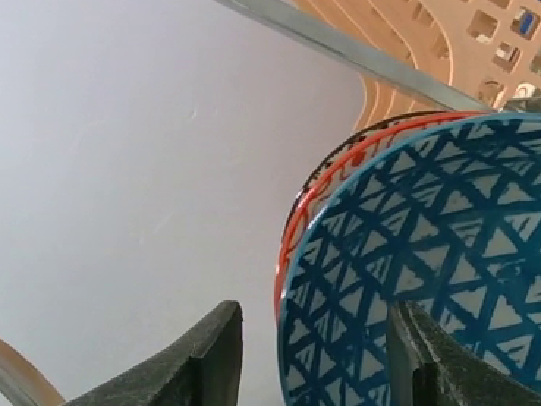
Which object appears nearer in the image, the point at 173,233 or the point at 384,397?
the point at 384,397

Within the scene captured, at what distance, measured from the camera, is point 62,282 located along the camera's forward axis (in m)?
0.694

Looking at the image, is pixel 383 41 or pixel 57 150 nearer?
pixel 383 41

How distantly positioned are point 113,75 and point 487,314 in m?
0.567

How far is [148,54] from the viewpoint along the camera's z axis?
65.8cm

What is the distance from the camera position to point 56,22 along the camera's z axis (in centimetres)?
65.6

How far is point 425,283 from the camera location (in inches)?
7.07

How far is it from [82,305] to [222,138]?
0.255m

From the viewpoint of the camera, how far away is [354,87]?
658 millimetres

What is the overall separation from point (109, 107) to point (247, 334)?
0.304 metres

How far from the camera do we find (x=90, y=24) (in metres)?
0.655

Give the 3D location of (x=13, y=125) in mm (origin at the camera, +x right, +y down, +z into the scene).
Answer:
(-277, -84, 671)

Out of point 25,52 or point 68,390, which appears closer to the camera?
point 25,52

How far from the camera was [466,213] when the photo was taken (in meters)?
0.173

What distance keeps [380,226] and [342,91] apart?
1.668 feet

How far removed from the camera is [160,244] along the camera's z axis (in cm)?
68.6

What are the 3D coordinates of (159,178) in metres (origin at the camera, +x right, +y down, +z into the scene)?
(-0.124, -0.027, 0.676)
